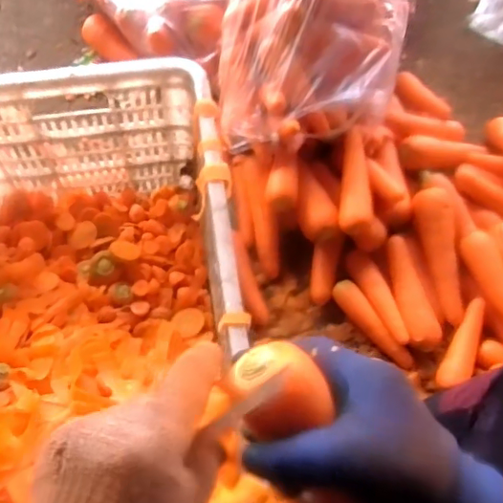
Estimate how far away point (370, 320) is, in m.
0.80
